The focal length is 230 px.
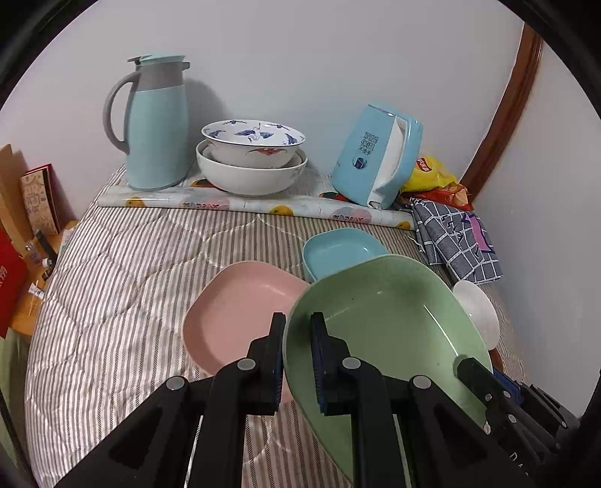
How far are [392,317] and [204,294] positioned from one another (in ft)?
0.597

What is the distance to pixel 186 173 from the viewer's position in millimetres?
385

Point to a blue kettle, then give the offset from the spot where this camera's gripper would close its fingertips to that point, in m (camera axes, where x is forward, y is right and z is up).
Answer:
(376, 158), offset (0.243, 0.145, 0.222)

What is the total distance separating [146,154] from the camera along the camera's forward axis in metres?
0.292

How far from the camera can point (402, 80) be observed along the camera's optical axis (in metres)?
0.365

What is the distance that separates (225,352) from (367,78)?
559 millimetres

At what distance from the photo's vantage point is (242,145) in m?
0.292

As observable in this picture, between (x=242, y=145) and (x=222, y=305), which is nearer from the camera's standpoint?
(x=222, y=305)

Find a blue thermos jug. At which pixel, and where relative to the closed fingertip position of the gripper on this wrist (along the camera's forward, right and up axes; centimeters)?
[154, 124], offset (13.2, -22.2, 24.9)

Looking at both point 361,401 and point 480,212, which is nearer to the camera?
point 361,401

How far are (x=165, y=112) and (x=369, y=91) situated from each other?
0.413 m

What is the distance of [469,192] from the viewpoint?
1.941 ft

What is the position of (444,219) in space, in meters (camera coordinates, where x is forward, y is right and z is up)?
(0.408, 0.312, 0.088)

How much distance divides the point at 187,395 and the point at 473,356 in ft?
0.603

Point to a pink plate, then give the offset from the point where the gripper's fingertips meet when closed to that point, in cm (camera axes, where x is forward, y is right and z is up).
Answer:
(233,304), offset (11.8, -7.1, -1.4)

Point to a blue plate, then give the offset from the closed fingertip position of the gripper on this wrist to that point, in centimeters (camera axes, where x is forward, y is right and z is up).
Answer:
(338, 252), offset (21.0, 6.2, 4.8)

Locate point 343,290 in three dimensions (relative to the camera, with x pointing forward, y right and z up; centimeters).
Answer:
(14.1, 2.9, -1.8)

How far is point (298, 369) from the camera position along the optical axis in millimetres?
105

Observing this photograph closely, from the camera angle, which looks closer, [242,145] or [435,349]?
[435,349]

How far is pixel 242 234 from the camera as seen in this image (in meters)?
0.329

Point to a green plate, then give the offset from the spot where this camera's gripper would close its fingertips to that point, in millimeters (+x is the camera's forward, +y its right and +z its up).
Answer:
(387,323), offset (18, 64, -9)

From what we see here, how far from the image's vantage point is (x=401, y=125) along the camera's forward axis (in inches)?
12.28
